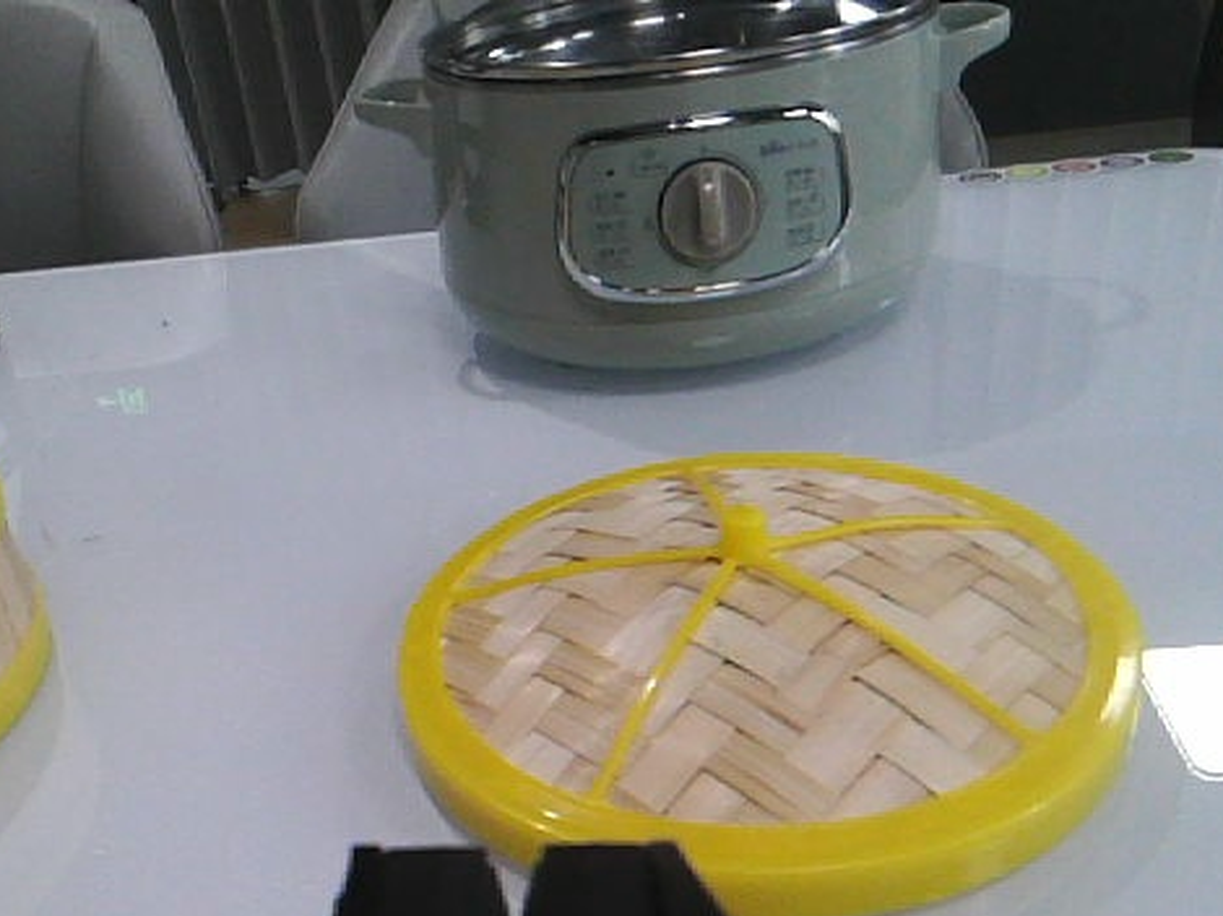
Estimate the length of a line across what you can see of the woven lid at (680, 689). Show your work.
Physical size ≈ 20.3 cm
Edges: (402, 689), (1135, 689)
Apparent size = 1135 - 402 = 733 px
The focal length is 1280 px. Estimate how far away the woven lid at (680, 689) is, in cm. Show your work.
Depth = focal length · physical size / apparent size = 1280 · 20.3 / 733 = 35.4 cm
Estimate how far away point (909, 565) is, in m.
0.38
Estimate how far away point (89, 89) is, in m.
0.94
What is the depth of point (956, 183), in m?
0.79
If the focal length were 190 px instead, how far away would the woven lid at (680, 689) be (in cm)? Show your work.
Depth = focal length · physical size / apparent size = 190 · 20.3 / 733 = 5.3 cm
